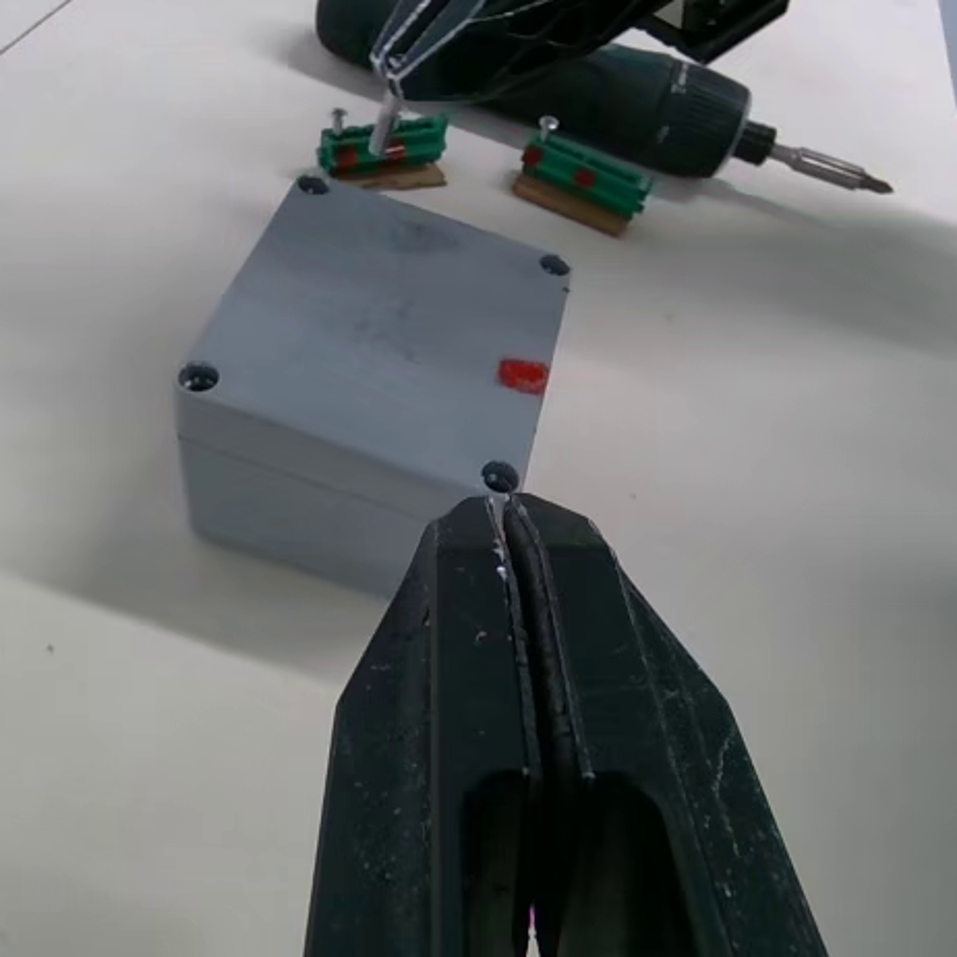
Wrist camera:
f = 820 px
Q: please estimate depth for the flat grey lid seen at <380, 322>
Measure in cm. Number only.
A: 17.2
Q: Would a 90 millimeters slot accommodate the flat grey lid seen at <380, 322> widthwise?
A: Yes.
